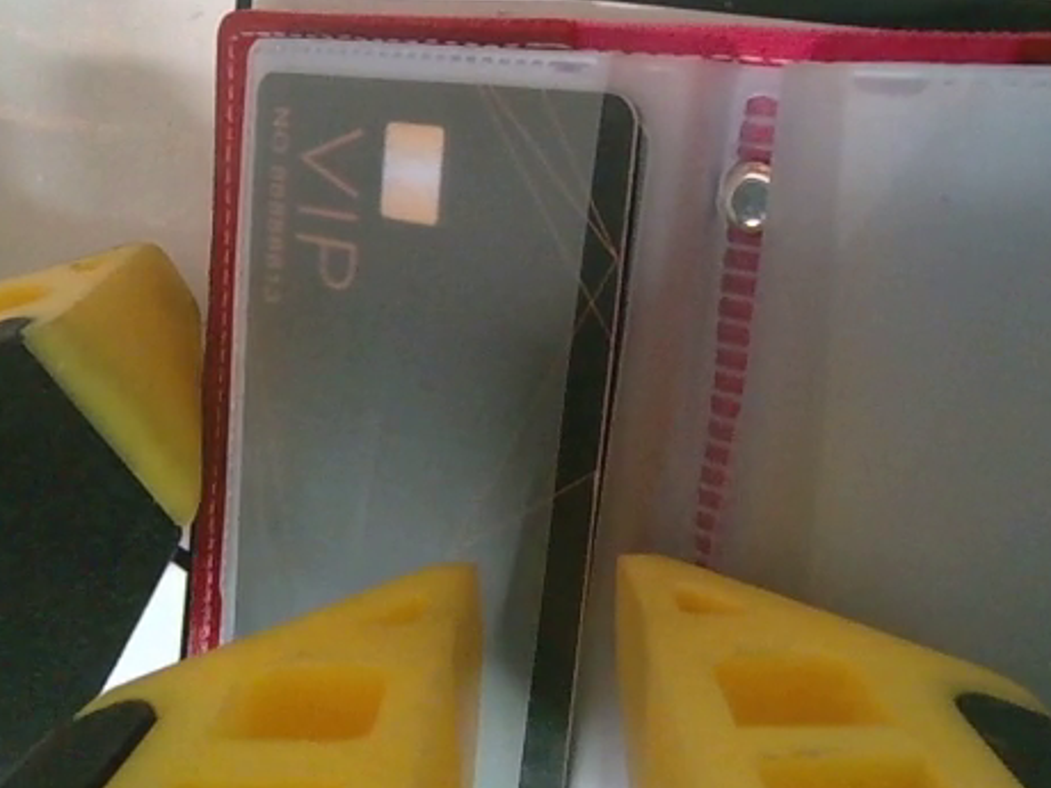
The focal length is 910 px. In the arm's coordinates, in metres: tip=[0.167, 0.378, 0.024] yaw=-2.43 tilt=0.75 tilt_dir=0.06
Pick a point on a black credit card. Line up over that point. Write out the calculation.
Black credit card: at (426, 403)
Where the gripper would land: (573, 592)
Error right in the picture ≈ -0.018 m
Error up in the picture ≈ 0.019 m
Picture right, in the arm's axes = (cos(yaw), sin(yaw)) = (cos(-2.43), sin(-2.43)) = (-0.757, -0.653)
Picture up, in the arm's axes = (-sin(yaw), cos(yaw)) = (0.653, -0.757)
Move = error right × picture right + error up × picture up = -0.018 × (-0.757, -0.653) + 0.019 × (0.653, -0.757) = (0.026, -0.003) m
New position = tip + move = (0.167, 0.378) + (0.026, -0.003) = (0.193, 0.375) m
Length of the move = √(0.026² + (-0.003)²) = 0.026 m
Lined up already (within 0.02 m)? 0.026 ≥ 0.02, so no
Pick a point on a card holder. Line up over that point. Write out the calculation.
Card holder: at (757, 37)
Where the gripper would land: (573, 592)
Error right in the picture ≈ 0.022 m
Error up in the picture ≈ 0.056 m
Picture right, in the arm's axes = (cos(yaw), sin(yaw)) = (cos(-2.43), sin(-2.43)) = (-0.757, -0.653)
Picture up, in the arm's axes = (-sin(yaw), cos(yaw)) = (0.653, -0.757)
Move = error right × picture right + error up × picture up = 0.022 × (-0.757, -0.653) + 0.056 × (0.653, -0.757) = (0.020, -0.057) m
New position = tip + move = (0.167, 0.378) + (0.020, -0.057) = (0.187, 0.321) m
Length of the move = √(0.020² + (-0.057)²) = 0.060 m
Lined up already (within 0.02 m)? 0.060 ≥ 0.02, so no
